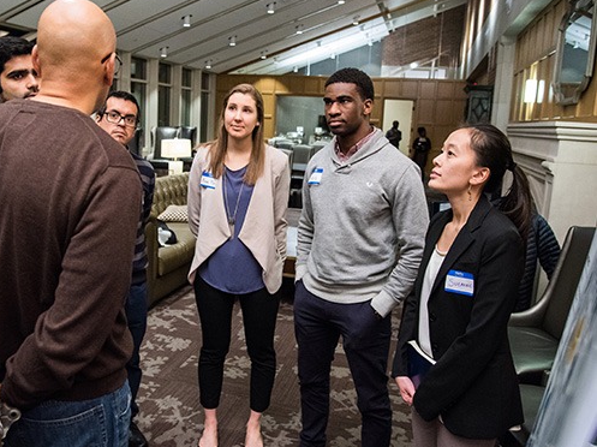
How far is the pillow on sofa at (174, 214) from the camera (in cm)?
546.9
